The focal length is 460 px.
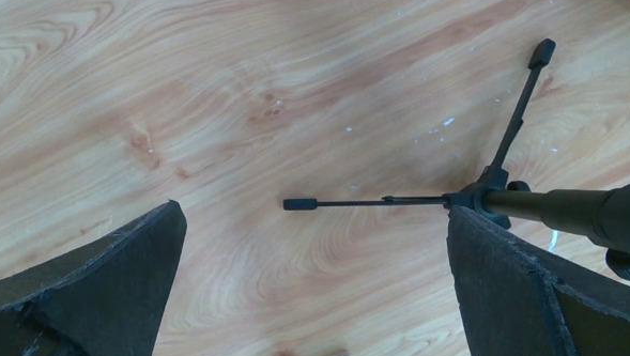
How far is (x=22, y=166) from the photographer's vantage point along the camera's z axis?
309 mm

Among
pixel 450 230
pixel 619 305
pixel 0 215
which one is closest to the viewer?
pixel 619 305

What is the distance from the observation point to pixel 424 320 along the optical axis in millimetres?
321

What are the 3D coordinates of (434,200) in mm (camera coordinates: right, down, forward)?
(77, 14, 299)

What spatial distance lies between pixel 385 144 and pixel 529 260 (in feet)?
0.735

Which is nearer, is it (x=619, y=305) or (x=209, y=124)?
(x=619, y=305)

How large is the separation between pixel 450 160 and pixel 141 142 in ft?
0.696

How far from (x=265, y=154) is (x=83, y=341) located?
234mm

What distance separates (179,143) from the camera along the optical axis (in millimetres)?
313

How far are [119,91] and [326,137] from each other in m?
0.144

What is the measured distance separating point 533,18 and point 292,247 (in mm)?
235

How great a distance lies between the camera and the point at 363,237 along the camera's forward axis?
319 millimetres

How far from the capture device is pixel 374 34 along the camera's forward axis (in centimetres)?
31.9

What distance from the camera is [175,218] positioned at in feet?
0.471

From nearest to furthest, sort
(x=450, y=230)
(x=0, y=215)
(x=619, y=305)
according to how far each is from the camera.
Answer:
(x=619, y=305) < (x=450, y=230) < (x=0, y=215)

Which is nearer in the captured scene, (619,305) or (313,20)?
(619,305)

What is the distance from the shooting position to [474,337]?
0.125m

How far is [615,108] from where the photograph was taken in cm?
32.7

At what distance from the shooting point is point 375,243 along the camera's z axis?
0.319 m

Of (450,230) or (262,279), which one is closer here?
(450,230)

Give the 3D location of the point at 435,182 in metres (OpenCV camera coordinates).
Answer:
(0.084, 0.003, 0.321)

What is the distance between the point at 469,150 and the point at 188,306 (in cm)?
21.9

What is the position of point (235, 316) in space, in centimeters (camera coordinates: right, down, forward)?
(-5.3, 9.3, 31.5)
